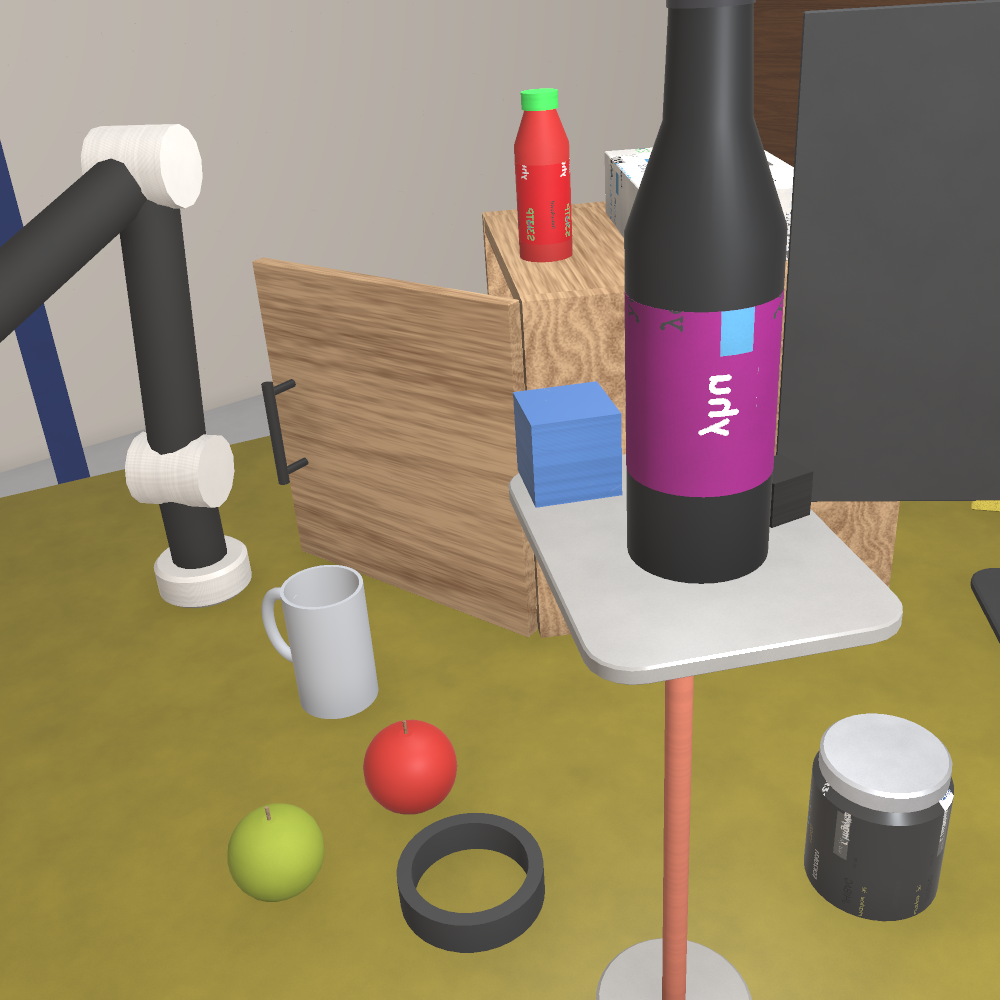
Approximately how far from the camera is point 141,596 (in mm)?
1063

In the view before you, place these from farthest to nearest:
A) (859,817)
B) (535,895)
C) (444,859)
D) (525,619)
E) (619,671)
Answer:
(525,619) → (444,859) → (535,895) → (859,817) → (619,671)

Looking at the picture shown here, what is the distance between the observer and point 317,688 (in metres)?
0.86

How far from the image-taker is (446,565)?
984mm

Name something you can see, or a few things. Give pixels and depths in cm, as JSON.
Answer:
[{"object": "bottle", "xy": [703, 312], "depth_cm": 38.7}]

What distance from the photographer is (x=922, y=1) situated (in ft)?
11.98

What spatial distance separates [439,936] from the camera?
66.4 cm

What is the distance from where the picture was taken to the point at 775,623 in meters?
0.41

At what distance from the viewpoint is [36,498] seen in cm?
127.5

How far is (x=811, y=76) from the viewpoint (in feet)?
2.42

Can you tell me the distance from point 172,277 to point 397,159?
10.163ft

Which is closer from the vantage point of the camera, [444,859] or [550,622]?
[444,859]

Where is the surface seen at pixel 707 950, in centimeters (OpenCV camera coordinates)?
(12.5, 27.0, 64.7)

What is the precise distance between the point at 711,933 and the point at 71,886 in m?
0.43

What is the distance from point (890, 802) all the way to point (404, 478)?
506mm

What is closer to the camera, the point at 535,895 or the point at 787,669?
the point at 535,895

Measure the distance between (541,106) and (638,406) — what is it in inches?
20.48

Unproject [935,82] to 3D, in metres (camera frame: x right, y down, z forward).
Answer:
(0.295, -0.283, 0.730)
